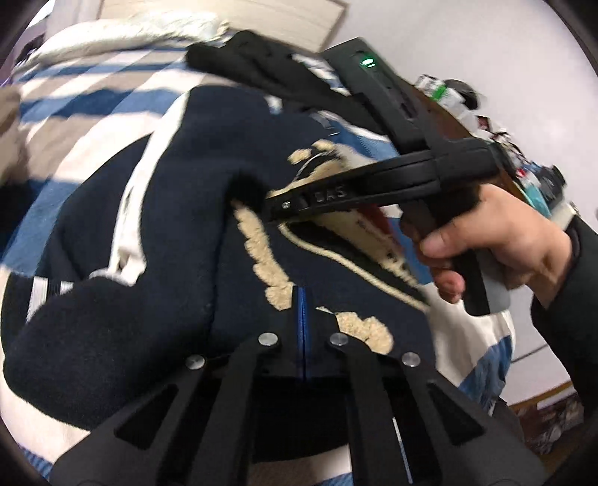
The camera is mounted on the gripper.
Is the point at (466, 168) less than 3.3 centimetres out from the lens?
no
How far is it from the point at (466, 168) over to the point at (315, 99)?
58.8 centimetres
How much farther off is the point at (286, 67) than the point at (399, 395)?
44.1 centimetres
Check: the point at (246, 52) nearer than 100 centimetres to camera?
yes
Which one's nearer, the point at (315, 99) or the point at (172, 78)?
the point at (172, 78)
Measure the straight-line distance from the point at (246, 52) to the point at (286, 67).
14.6 centimetres
